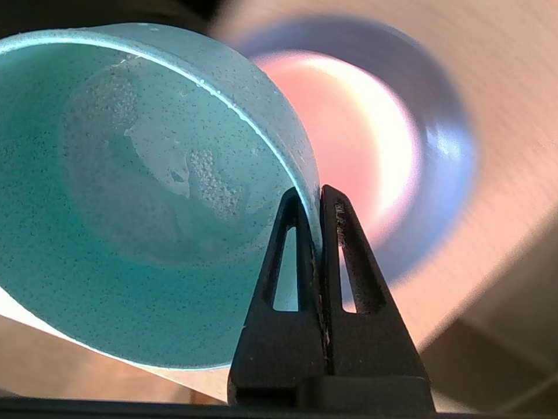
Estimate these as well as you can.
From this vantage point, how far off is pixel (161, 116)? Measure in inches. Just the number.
6.5
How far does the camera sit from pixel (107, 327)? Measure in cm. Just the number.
16.7
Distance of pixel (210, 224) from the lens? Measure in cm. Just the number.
19.2
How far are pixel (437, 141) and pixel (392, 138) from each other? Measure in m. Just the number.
0.031
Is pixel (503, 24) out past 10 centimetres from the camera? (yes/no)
yes
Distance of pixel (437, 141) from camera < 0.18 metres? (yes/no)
no
